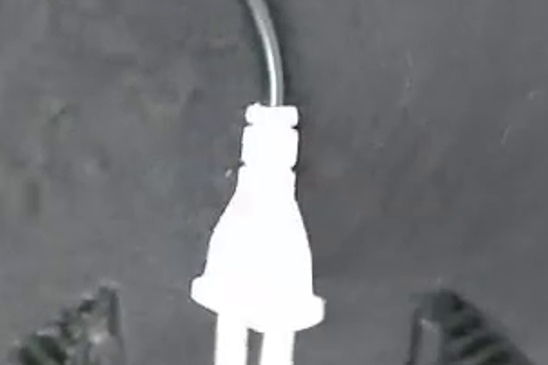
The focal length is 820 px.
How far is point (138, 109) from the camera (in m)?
0.145
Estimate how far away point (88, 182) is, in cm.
15.1
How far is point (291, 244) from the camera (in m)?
0.146
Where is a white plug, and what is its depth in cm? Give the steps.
Position in the image: (254, 284)
Edge pixels: (206, 260), (309, 245)
Span in pixels = sqrt((309 - 206)^2 + (260 - 245)^2) = 104 px
True span: about 1.9 cm
Distance = focal length * true span / span in pixels = 820 * 1.9 / 104 = 15.0 cm
